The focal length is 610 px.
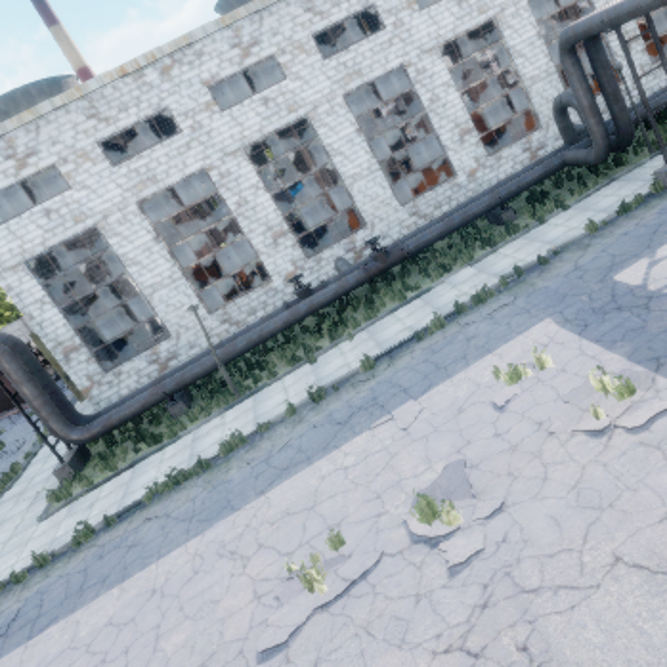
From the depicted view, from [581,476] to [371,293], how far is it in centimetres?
1459

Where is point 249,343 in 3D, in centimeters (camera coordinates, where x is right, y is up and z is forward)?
(-273, -24, 2159)

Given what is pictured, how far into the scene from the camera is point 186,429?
20.2 meters

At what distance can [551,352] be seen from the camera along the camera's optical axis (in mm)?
12083

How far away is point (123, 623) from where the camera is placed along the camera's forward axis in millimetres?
12260

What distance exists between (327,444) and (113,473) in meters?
8.77

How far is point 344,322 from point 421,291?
9.27 feet

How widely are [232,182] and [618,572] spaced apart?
20852 mm

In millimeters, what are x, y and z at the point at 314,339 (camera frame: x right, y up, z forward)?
(-542, -122, 21124)

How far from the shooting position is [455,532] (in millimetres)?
9189

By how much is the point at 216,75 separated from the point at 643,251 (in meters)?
17.2

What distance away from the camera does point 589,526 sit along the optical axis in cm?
780

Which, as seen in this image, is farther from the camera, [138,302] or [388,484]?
[138,302]

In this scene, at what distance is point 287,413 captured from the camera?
54.5 feet

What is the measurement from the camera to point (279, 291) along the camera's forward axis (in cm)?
2578

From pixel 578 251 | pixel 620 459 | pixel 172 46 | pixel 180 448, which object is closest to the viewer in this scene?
pixel 620 459

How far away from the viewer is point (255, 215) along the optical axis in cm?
2489

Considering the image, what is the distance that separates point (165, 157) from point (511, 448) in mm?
18764

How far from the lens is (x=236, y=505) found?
1391cm

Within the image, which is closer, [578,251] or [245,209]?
[578,251]

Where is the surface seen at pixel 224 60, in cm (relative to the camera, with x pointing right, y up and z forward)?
(-406, 1046, 2329)

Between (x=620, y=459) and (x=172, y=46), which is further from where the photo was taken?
(x=172, y=46)

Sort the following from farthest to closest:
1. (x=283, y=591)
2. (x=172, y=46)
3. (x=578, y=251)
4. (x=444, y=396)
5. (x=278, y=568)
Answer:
(x=172, y=46), (x=578, y=251), (x=444, y=396), (x=278, y=568), (x=283, y=591)
